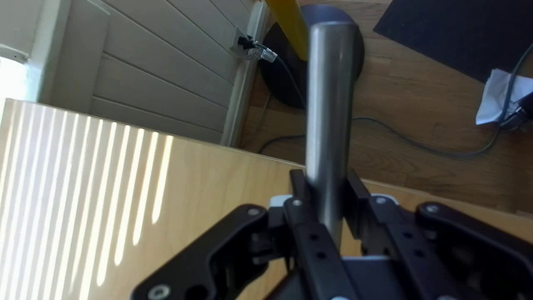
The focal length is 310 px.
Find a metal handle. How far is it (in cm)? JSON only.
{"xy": [332, 34], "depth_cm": 12.9}
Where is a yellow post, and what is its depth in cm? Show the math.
Pixel: (295, 22)
Opposite edges: (283, 31), (303, 20)
Size in the image = sqrt((303 - 283)^2 + (31 - 20)^2) = 23 px
Physical size ≈ 5.5 cm
Depth = focal length * physical size / size in the image = 310 * 5.5 / 23 = 74.1 cm
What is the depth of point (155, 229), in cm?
30.7
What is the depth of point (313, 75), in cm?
13.8
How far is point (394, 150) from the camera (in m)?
0.931
